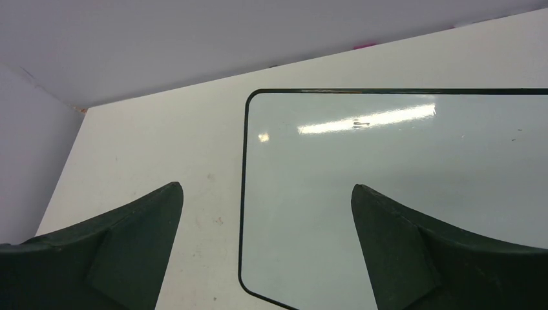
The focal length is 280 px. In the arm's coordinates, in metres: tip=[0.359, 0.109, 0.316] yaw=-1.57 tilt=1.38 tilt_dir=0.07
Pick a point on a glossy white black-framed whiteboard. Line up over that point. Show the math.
Glossy white black-framed whiteboard: pixel (444, 146)
Spot straight below the gripper: (339, 255)
Offset right in the picture ≈ 0.130 m
Offset up in the picture ≈ 0.088 m
Picture right, in the arm's axes = (cos(yaw), sin(yaw)) = (cos(-1.57), sin(-1.57)) = (0.001, -1.000)
Picture up, in the arm's axes = (-sin(yaw), cos(yaw)) = (1.000, 0.001)
Move = offset right × picture right + offset up × picture up = 0.130 × (0.001, -1.000) + 0.088 × (1.000, 0.001) = (0.088, -0.130) m
New position = tip + move = (0.359, 0.109) + (0.088, -0.130) = (0.447, -0.021) m
Distance to move = √(0.088² + (-0.130)²) = 0.157 m
Lined up to begin with (within 0.02 m)? 0.157 ≥ 0.02, so no
